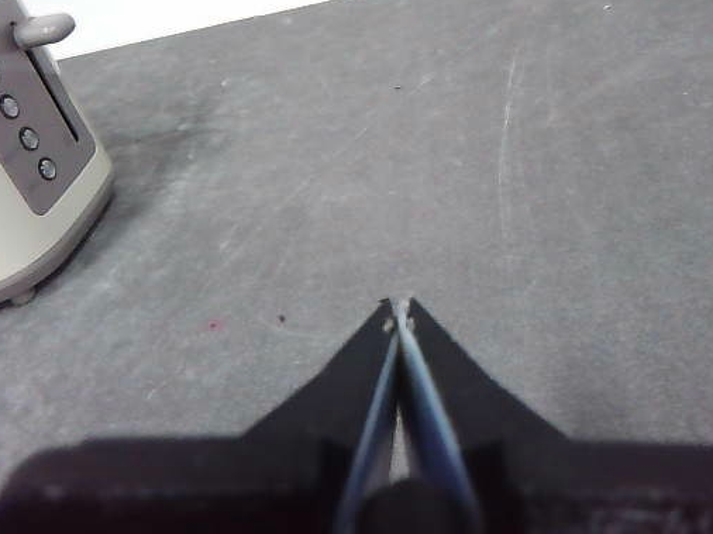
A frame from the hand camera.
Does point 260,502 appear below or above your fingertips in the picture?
Below.
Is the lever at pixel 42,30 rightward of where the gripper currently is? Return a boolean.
False
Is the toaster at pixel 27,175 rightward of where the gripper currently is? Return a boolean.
False
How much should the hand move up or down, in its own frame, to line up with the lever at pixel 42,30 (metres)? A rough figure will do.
0.03 m up.
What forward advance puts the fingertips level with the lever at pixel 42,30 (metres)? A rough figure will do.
About 0.27 m.
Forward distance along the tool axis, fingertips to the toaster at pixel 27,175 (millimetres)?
About 236 mm.
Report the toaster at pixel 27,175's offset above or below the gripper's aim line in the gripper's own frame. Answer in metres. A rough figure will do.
0.05 m down.
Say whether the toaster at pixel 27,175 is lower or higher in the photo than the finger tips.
Higher.
